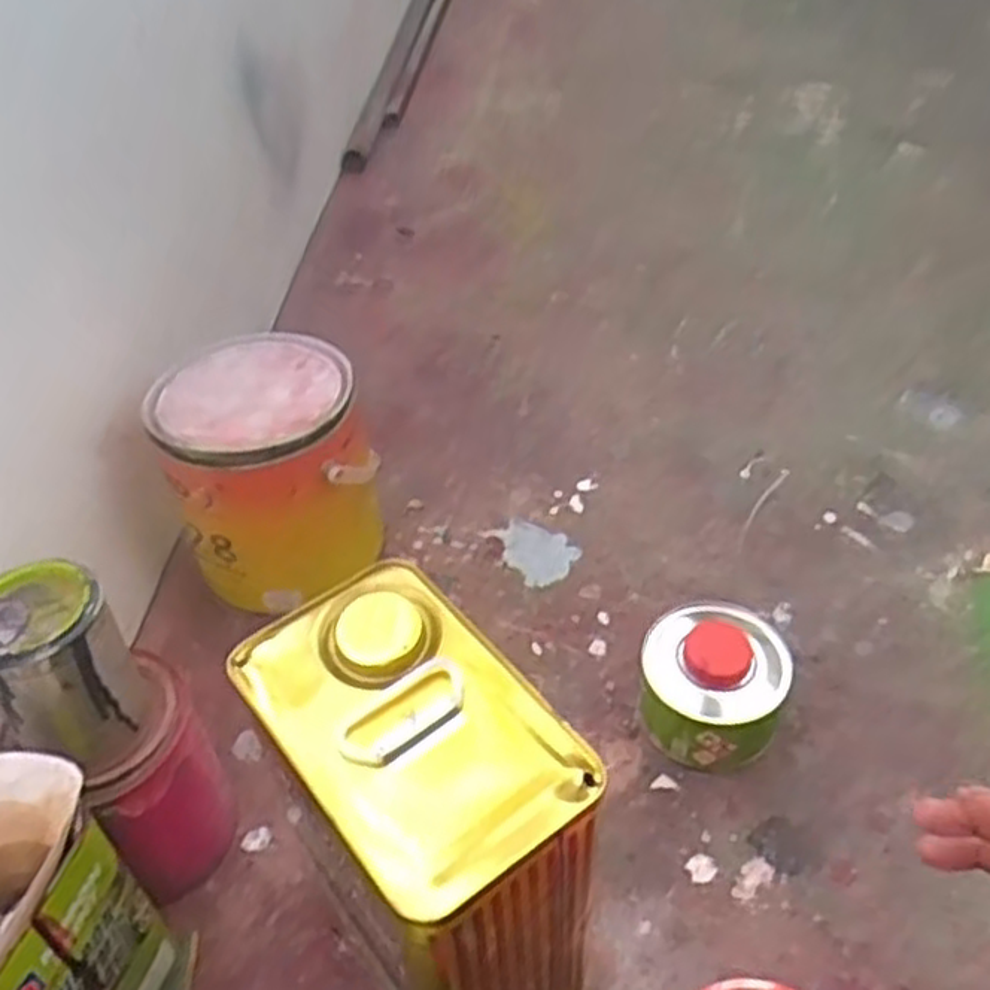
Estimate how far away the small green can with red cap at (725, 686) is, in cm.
69.2
